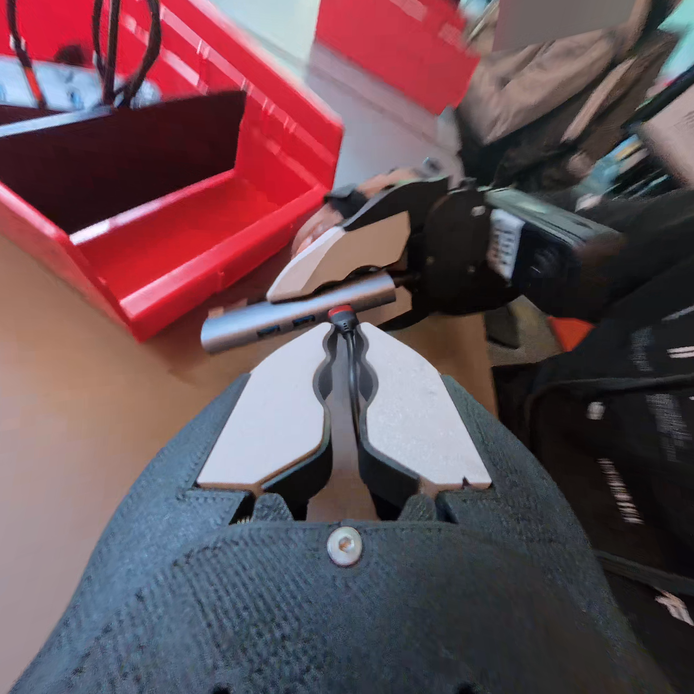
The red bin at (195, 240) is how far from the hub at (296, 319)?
16.1 cm.

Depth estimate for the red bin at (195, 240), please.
25.4 cm.

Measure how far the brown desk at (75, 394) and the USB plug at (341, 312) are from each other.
17.1 cm.

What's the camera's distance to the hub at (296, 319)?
16.0 cm.

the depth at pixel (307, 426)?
7.7 cm.

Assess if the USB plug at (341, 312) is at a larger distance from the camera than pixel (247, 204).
No.

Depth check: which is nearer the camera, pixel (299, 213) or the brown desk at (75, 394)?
The brown desk at (75, 394).

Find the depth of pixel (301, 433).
7.5 cm.

